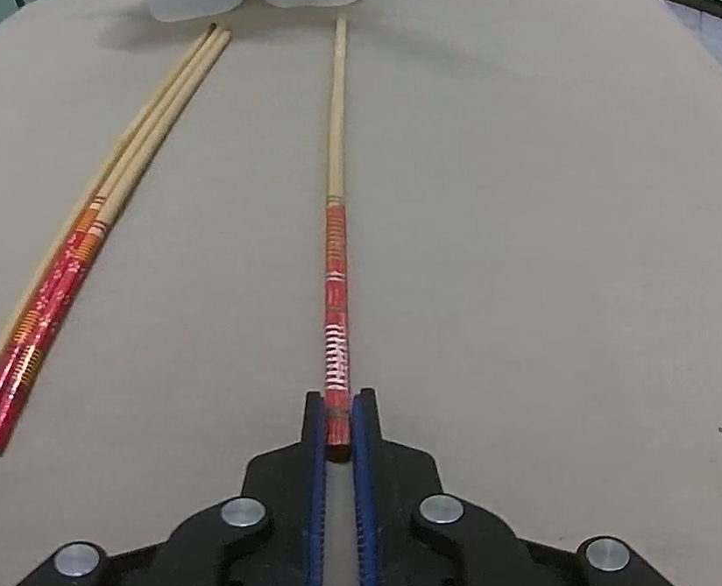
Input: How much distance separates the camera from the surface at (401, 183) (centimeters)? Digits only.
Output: 17.9
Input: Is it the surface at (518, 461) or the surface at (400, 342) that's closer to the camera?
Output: surface at (518, 461)
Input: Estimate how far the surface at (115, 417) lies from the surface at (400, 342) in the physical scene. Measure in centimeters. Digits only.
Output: 8.0
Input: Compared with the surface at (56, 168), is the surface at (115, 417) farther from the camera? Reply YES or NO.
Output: NO
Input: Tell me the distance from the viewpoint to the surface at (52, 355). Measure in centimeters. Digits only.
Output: 14.5
